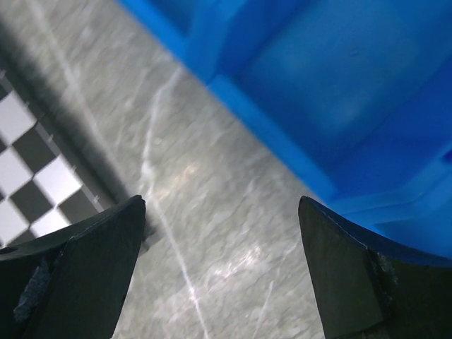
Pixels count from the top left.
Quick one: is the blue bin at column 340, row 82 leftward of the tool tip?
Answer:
No
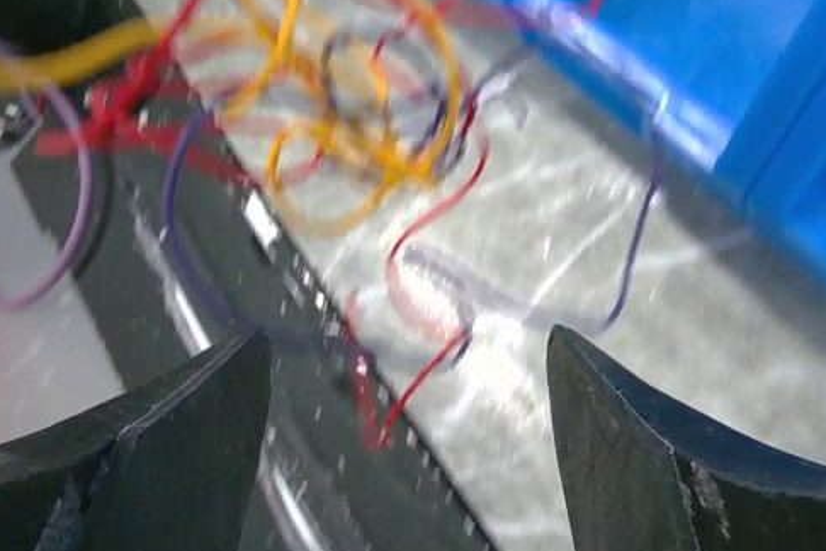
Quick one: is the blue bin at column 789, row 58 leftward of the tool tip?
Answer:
No
